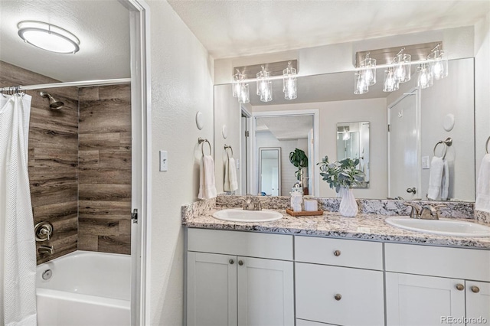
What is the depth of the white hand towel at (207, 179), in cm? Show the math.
Opposite edges: (207, 155), (207, 199)
Physical size ≈ 34.4 cm
Size in pixels = 199 - 155 = 44 px
Focal length ≈ 230 px
Distance from the camera = focal length × physical size / size in pixels = 230 × 34.4 / 44 = 179.8 cm
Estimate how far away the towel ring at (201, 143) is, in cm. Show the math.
Opposite edges: (198, 138), (203, 155)
Physical size ≈ 14.7 cm
Size in pixels = √((203 - 198)² + (155 - 138)²) = 18 px
Distance from the camera = focal length × physical size / size in pixels = 230 × 14.7 / 18 = 187.8 cm
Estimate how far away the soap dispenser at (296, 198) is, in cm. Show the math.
Opposite edges: (297, 181), (297, 212)
Physical size ≈ 24.1 cm
Size in pixels = 212 - 181 = 31 px
Distance from the camera = focal length × physical size / size in pixels = 230 × 24.1 / 31 = 178.8 cm
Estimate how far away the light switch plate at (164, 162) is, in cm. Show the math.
Opposite edges: (163, 150), (163, 171)
Physical size ≈ 12.5 cm
Size in pixels = 171 - 150 = 21 px
Distance from the camera = focal length × physical size / size in pixels = 230 × 12.5 / 21 = 136.9 cm
